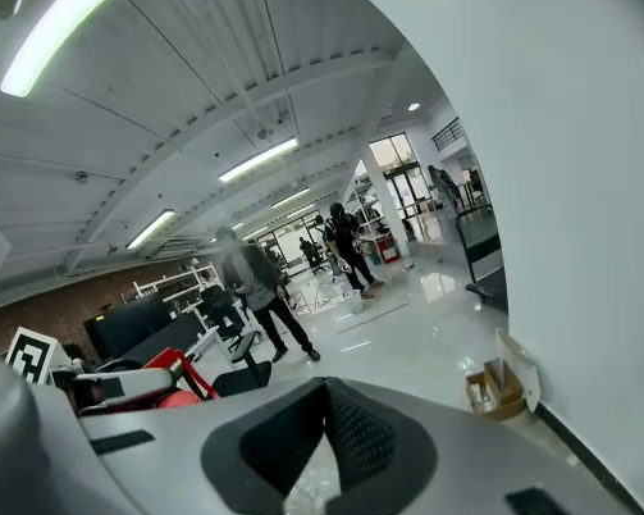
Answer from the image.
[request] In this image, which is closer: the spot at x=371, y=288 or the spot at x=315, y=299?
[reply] The spot at x=371, y=288.
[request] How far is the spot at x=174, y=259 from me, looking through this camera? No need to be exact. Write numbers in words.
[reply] Fifteen feet.
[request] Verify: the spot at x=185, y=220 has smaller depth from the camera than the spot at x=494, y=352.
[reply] No.
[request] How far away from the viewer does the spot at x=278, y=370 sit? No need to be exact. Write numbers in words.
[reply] Six feet.
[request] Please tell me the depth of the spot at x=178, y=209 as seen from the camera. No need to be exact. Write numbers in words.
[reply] Eleven feet.
